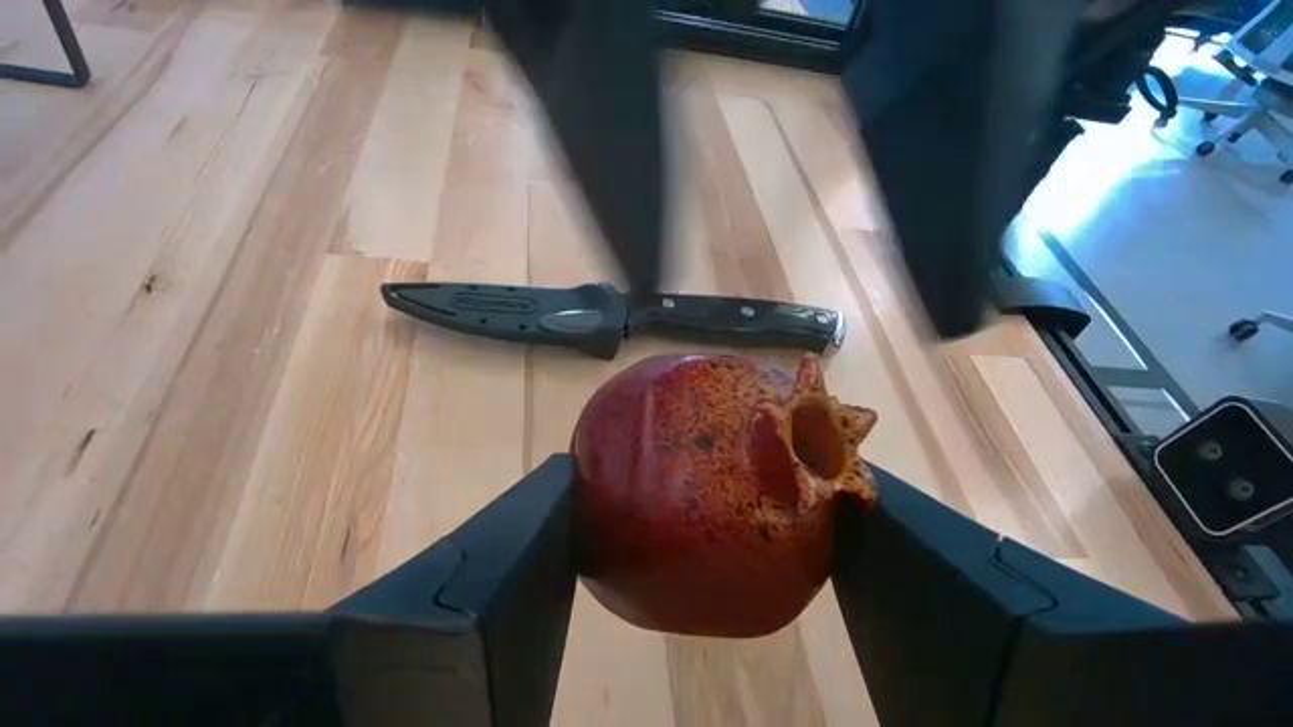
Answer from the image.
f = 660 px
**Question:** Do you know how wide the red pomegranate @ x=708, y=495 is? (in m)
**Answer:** 0.040 m

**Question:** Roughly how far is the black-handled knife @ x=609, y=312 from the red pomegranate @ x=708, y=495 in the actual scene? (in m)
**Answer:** 0.193 m

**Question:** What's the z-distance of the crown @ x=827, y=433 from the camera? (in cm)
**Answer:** 9.2 cm

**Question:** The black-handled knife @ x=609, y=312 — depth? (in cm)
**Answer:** 27.2 cm

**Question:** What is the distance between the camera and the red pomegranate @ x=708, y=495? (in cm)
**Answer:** 8.6 cm

